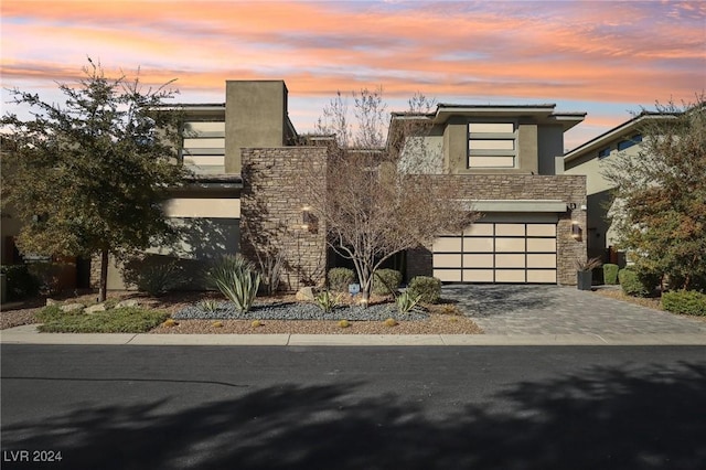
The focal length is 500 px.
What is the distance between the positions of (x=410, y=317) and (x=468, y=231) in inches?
370

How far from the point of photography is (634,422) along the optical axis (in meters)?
5.42

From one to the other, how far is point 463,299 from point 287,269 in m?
5.71

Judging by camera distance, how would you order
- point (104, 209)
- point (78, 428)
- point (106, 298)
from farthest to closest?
point (106, 298), point (104, 209), point (78, 428)

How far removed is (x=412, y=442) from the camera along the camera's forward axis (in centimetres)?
479

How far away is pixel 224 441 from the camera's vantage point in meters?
4.78

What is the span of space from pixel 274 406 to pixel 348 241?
7824 mm

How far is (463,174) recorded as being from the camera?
19609mm

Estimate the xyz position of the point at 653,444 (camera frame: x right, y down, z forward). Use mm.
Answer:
(2890, 2010, 4824)

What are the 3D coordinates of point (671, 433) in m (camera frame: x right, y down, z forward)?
(3.24, 2.01, 5.11)

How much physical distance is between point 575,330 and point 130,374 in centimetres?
900

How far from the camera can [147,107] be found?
1347 centimetres

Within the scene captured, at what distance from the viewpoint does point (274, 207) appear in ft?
53.7

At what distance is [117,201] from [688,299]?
15.1 meters

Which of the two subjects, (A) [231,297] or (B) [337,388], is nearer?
(B) [337,388]

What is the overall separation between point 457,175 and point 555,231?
16.5 feet

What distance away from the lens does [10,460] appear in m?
4.40

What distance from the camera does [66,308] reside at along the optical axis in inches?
495

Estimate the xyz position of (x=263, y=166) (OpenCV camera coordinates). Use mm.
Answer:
(-2953, -2265, 16484)

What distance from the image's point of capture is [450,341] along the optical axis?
9.96 meters

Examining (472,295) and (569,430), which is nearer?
(569,430)

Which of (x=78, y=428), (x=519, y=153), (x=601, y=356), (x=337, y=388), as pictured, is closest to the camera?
(x=78, y=428)

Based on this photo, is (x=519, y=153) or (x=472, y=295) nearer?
(x=472, y=295)
